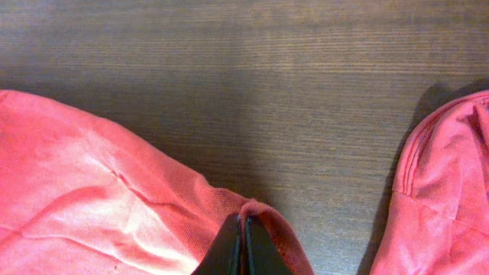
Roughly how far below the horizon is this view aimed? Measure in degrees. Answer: approx. 79 degrees
